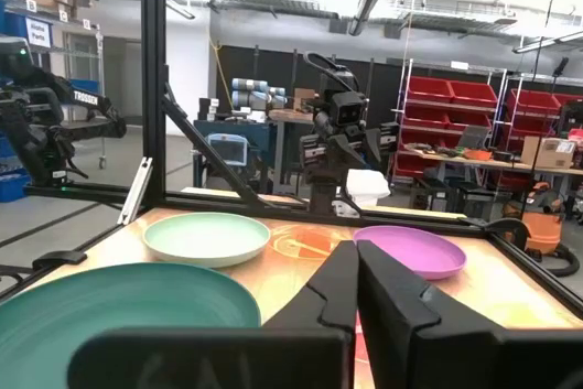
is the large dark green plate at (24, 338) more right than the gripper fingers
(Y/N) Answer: N
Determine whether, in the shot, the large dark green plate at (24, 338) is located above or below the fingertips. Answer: below
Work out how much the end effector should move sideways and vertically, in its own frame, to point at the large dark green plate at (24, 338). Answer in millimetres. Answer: 288 millimetres to the left, 191 millimetres down
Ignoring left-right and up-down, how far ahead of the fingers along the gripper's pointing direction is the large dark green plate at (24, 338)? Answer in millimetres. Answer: 168 millimetres
